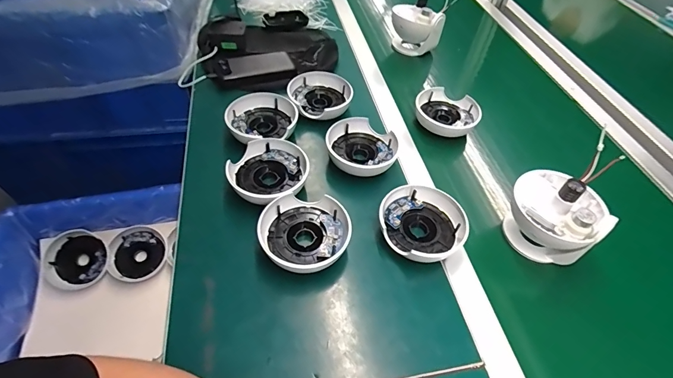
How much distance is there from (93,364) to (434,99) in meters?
0.648

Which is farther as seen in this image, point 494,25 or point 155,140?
point 494,25

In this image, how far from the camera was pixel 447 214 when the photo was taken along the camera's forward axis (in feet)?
1.702

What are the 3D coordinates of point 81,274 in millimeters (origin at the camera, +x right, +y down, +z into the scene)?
(-508, 171, 713)

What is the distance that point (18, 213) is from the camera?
0.661 metres

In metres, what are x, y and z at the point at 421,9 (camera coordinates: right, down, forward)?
(0.191, -0.404, 0.806)

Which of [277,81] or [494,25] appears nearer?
[277,81]

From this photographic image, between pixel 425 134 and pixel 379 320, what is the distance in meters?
0.387

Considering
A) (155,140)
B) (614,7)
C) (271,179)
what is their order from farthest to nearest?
(614,7) > (155,140) > (271,179)

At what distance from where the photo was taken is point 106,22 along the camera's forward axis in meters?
0.632

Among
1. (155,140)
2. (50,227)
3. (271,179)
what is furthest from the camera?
(155,140)

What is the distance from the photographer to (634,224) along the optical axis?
633mm

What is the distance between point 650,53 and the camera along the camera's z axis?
106.8 centimetres

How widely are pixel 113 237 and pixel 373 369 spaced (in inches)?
24.67

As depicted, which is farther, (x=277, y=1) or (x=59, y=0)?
(x=277, y=1)

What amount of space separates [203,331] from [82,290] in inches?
18.66

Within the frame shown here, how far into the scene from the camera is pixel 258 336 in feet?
1.349

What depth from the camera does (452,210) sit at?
1.700ft

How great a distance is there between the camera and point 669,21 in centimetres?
104.8

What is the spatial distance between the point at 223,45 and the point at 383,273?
1.929 feet

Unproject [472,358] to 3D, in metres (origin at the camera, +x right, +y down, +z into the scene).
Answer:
(0.155, 0.193, 0.409)

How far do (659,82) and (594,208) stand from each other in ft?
2.937

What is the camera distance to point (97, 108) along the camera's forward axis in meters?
0.729
